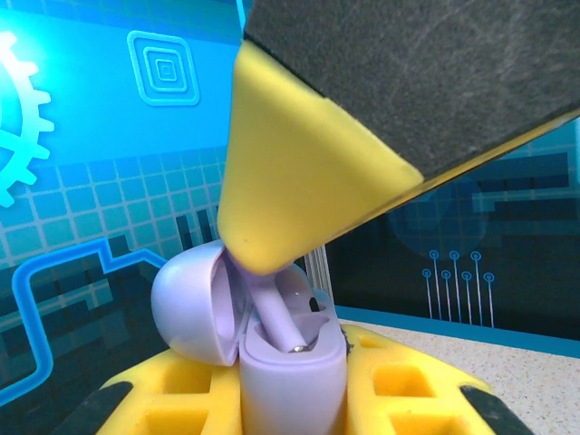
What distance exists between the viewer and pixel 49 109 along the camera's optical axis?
449mm

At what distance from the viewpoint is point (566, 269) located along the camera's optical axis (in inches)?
21.48

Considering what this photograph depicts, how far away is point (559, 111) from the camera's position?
41mm

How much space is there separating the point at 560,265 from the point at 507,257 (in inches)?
2.82

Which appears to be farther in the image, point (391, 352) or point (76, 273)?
point (76, 273)

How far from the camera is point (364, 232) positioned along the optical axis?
75.7cm

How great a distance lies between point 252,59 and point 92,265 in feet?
1.682

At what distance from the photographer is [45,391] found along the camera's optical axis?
17.01 inches

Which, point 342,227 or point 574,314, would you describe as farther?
point 574,314

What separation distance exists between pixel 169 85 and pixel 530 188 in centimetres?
60.5

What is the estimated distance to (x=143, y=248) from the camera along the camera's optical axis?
1.762 ft

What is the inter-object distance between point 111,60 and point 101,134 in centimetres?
11.4

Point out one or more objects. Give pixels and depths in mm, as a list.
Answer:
- lilac earbud (275, 313): 68 mm
- lilac case (290, 376): 56 mm
- lid (188, 304): 59 mm

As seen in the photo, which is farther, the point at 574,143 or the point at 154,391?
the point at 574,143

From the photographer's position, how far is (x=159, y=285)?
0.064 metres

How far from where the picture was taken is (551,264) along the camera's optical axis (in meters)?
0.557

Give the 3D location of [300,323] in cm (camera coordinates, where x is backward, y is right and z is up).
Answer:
(-7.2, 0.2, -2.2)

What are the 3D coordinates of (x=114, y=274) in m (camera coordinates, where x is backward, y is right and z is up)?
(-0.503, -0.251, -0.082)
